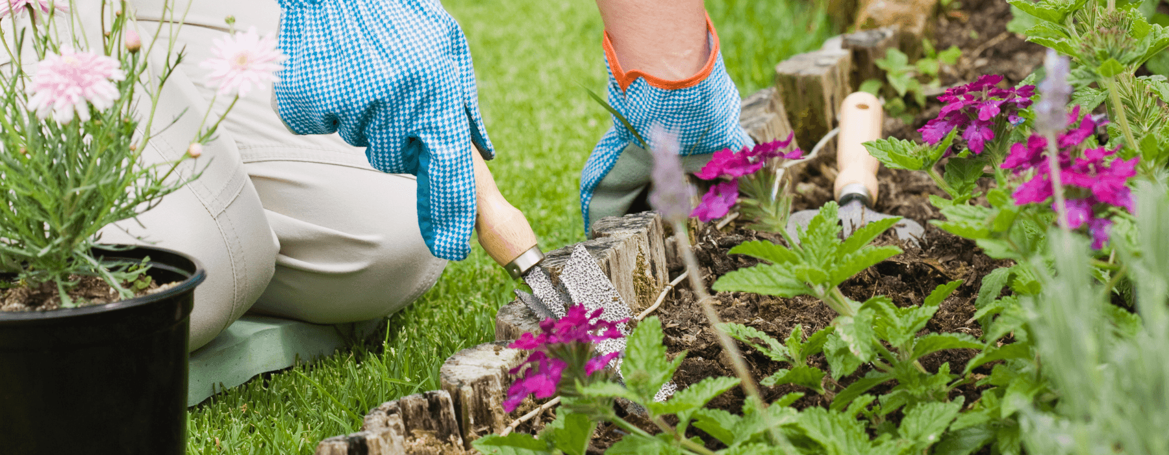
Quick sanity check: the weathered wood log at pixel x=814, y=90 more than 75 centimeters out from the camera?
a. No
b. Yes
b
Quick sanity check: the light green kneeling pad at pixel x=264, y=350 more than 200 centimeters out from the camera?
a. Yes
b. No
b
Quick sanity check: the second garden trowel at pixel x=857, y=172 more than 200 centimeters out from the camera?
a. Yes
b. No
b
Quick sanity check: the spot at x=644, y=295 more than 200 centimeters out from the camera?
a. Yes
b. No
b
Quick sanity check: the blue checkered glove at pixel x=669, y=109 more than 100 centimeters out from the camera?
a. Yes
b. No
b
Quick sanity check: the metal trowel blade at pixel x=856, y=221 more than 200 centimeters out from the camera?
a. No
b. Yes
a
